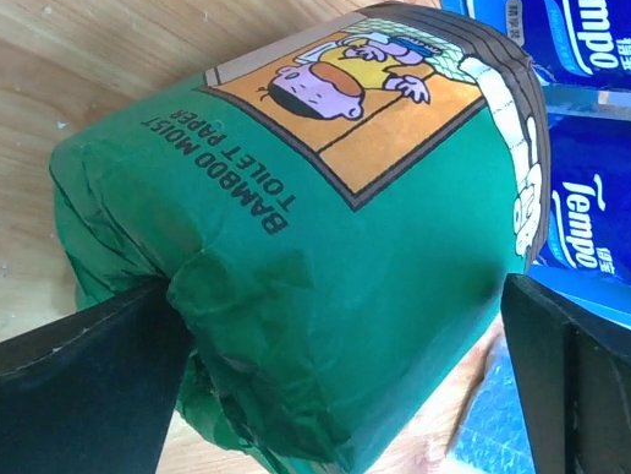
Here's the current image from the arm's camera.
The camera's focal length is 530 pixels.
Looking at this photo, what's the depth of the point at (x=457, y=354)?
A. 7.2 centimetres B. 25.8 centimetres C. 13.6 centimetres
C
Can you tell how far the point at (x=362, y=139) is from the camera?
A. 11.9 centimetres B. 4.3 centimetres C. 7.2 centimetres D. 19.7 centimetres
A
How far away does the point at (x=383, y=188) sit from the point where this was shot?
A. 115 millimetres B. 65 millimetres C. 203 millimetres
A
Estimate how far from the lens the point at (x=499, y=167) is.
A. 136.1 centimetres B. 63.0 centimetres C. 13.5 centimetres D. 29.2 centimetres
C
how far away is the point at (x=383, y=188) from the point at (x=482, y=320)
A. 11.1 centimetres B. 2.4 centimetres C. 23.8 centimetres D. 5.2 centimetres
D
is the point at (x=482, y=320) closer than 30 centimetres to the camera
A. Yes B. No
A
